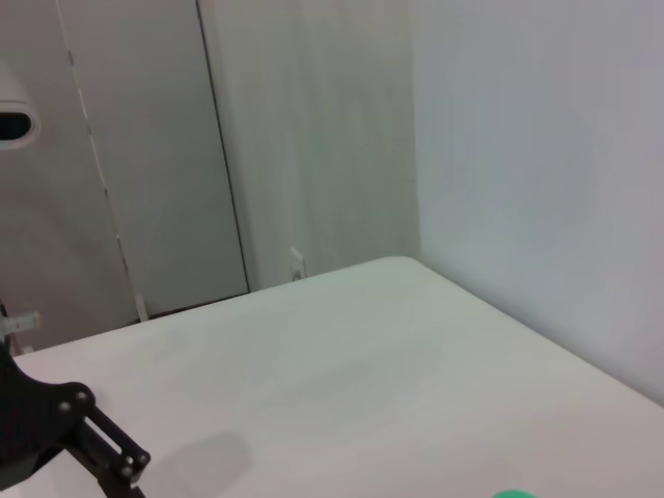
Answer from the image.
<question>Range to point (377, 195)?</question>
<answer>46.3 in.</answer>
<question>Which is nearer to the camera, would you say: point (591, 103) or point (437, 267)?</question>
<answer>Point (591, 103).</answer>
<question>In this photo, does point (129, 110) lie less than 160 in from the point the shot was taken from?</question>
<answer>Yes.</answer>
<question>Check if point (56, 61) is closer to camera than point (606, 449).</question>
<answer>No.</answer>
<question>Find the distance between point (106, 248) and the camera.</question>
<answer>85.4 in.</answer>
<question>distance from point (106, 248) to point (606, 449)?</question>
<answer>78.6 in.</answer>
